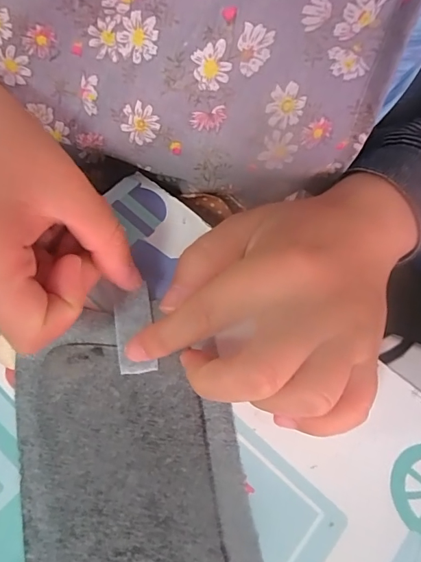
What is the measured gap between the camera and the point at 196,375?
174 mm

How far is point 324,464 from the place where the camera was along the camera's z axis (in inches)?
7.90

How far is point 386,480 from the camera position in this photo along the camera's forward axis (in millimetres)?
203

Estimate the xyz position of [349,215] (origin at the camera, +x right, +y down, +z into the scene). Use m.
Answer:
(0.067, -0.032, 0.220)

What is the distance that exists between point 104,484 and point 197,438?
4.5cm

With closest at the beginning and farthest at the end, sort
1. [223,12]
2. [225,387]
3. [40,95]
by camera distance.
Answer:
[225,387] < [223,12] < [40,95]

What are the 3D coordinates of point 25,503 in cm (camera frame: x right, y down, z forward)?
(-8.1, 9.6, 18.0)

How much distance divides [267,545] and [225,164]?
7.22 inches

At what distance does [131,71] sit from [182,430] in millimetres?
174

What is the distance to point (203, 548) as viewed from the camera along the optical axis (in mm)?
178

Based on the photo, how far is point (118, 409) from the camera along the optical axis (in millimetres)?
197

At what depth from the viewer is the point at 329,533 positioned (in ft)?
0.626

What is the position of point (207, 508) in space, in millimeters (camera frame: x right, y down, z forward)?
(-2, 98, 185)

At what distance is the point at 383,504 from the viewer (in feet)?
0.649

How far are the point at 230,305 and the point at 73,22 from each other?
5.67 inches

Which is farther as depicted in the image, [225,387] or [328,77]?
[328,77]

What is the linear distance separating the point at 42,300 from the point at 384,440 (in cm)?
16.7

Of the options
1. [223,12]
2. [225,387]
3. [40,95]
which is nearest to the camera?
[225,387]

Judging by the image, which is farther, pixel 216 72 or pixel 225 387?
pixel 216 72

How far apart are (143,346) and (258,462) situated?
75 mm

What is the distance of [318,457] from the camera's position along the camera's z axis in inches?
7.95

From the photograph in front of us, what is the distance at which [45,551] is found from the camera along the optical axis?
173 millimetres
